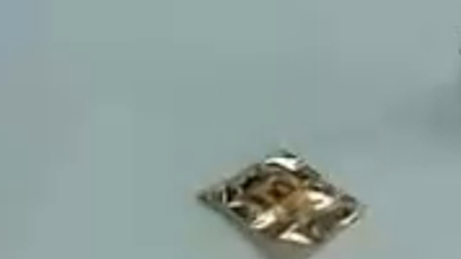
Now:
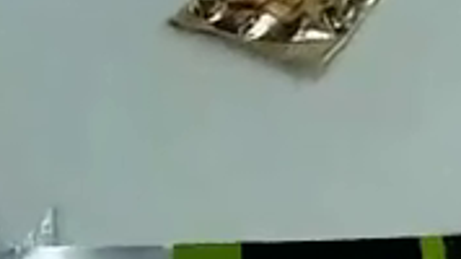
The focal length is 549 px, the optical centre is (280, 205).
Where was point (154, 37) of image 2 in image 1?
[181, 205]
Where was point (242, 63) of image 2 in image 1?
[241, 245]
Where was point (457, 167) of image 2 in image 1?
out of view
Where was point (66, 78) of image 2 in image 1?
[113, 214]
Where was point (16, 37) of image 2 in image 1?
[85, 165]
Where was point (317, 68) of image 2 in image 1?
out of view
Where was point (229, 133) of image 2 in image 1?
out of view
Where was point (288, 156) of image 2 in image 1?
out of view
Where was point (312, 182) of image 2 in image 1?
out of view
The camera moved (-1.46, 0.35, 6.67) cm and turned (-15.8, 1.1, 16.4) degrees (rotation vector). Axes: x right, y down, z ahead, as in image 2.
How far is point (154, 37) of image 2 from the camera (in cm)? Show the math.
Same point in image 1: (181, 205)
Lens distortion: too large to triangulate
Estimated depth: about 18.8 cm
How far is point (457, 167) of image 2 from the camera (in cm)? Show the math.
Same point in image 1: out of view, so can't triangulate
Estimated depth: about 15.6 cm
